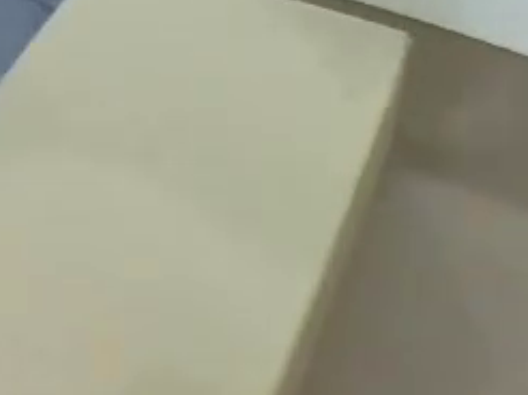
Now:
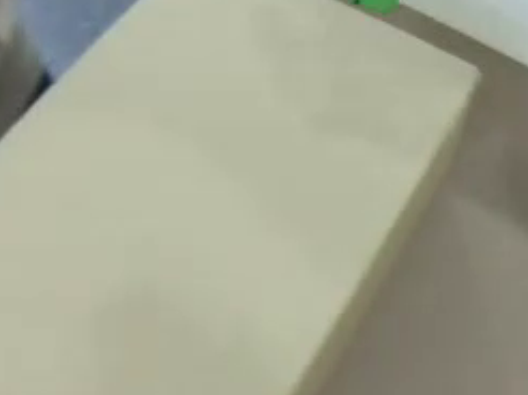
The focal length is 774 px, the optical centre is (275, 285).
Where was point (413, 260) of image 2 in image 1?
[372, 243]
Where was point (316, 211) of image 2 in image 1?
[266, 203]
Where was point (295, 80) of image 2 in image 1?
[221, 74]
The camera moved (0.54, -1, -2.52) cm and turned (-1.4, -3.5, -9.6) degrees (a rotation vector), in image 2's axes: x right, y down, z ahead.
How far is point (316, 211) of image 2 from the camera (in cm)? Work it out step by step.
Match in image 1: (266, 203)
Lens distortion: small
Corrected for the turn = (266, 203) rotated by (1.4, 3.5, 9.6) degrees = (329, 187)
Disparity in y = 187 - 211 = -24 px
Pixels from centre = 187 - 285 = -98 px
Depth = (focal length * move down - pixels from centre * move ahead) / disparity = (774 * (-1) - (-98) * (-2.52)) / (-24) = (-774 - 246.96) / (-24) = -1020.96 / (-24) = 42.5 cm
